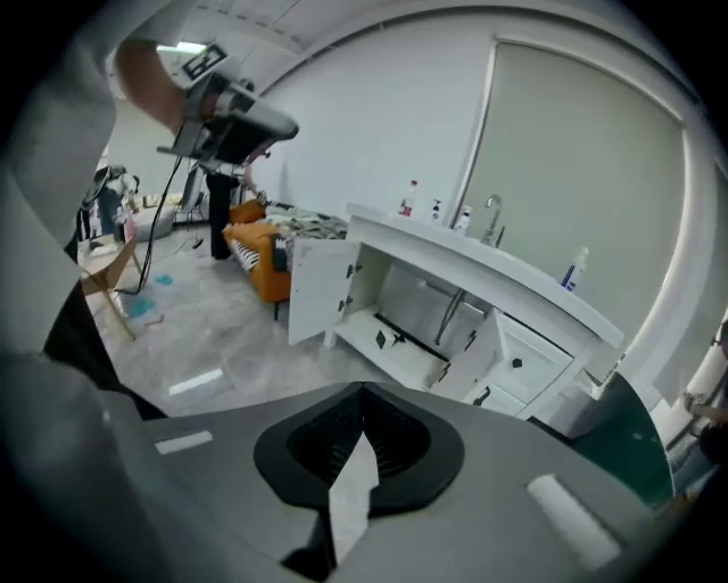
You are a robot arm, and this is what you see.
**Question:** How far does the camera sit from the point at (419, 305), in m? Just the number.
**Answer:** 1.099

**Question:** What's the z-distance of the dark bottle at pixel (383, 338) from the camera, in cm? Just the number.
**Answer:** 81.7

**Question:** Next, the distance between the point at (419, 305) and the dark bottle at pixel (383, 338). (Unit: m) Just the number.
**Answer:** 0.412

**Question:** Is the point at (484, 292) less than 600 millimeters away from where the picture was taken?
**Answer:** yes

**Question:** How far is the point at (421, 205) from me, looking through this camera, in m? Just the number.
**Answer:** 0.938

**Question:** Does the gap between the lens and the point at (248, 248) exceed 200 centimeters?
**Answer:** no

